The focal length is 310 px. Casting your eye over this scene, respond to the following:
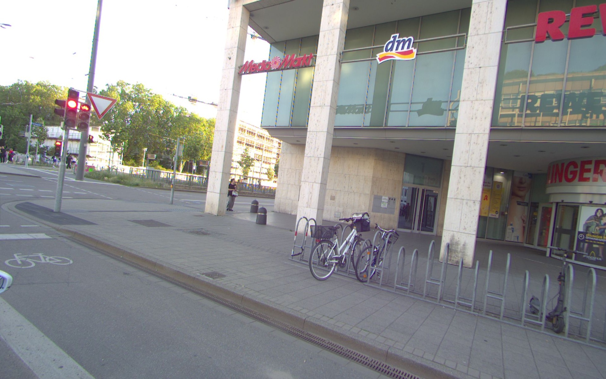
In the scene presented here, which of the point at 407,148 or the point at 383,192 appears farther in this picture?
the point at 383,192

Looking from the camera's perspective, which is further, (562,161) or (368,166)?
(368,166)

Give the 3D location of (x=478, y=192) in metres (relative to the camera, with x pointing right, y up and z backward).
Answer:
(4.87, 0.15, -8.70)

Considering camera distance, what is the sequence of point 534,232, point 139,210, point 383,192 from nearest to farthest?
point 139,210
point 383,192
point 534,232

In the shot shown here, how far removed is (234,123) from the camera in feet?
46.7

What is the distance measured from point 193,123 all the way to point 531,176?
7332 cm

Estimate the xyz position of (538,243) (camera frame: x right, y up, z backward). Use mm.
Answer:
(13304, -2457, -17692)

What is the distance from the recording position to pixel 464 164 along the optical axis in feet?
29.2

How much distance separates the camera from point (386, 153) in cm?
1682

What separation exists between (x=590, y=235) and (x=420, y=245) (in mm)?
6618

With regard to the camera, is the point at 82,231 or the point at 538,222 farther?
the point at 538,222

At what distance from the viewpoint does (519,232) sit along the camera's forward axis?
18.3m

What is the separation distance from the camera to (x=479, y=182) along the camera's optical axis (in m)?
8.70

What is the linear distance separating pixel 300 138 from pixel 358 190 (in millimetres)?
4187

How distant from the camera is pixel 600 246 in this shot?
1191 centimetres

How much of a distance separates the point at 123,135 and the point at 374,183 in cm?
2536

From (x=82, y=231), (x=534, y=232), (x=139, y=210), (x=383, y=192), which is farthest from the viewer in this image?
(x=534, y=232)

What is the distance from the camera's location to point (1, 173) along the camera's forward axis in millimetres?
18926

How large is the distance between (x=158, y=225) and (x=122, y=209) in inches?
142

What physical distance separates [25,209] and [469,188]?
13.0 metres

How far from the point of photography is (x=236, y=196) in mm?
17055

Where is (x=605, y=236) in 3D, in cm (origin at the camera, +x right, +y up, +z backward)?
(1139, -139, -1178)

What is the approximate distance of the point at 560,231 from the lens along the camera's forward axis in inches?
535
